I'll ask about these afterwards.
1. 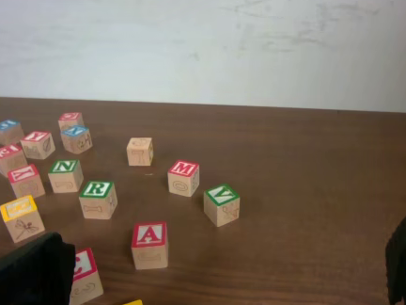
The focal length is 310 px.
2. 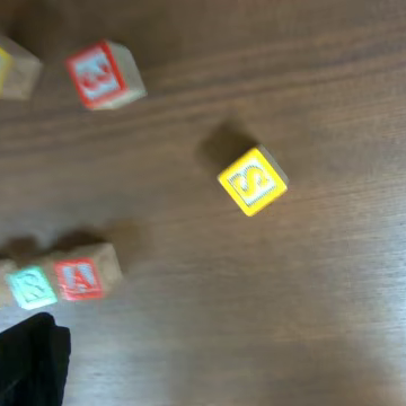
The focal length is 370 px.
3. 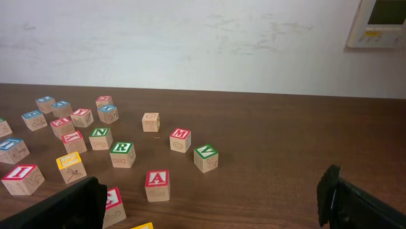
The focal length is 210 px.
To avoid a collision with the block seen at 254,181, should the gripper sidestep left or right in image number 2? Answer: left
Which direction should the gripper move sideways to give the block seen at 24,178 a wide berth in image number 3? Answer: right
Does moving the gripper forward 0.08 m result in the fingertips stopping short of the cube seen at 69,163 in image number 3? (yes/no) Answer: yes
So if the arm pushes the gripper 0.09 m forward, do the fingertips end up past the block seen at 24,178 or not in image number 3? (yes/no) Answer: no
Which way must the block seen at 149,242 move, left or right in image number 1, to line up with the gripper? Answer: right
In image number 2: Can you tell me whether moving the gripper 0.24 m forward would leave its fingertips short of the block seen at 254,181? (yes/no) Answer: no
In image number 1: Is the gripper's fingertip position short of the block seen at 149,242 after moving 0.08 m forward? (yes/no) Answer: yes
